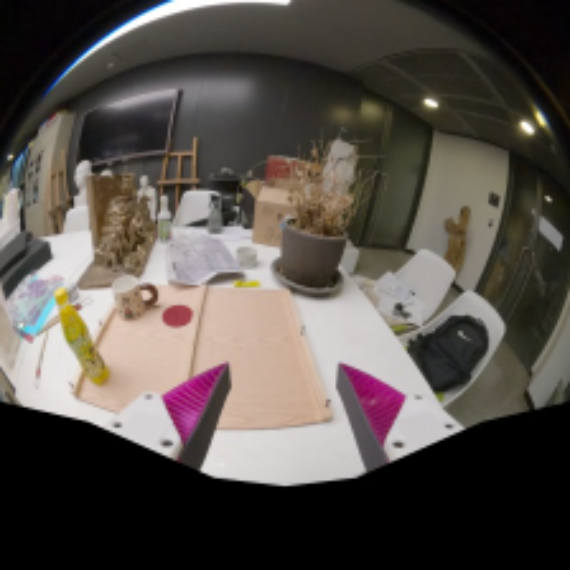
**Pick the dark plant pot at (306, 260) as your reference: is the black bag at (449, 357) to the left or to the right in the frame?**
Right.

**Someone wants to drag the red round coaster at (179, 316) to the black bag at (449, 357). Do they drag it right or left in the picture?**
Right.

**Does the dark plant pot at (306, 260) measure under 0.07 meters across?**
No.

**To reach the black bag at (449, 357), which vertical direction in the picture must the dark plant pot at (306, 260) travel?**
Down.

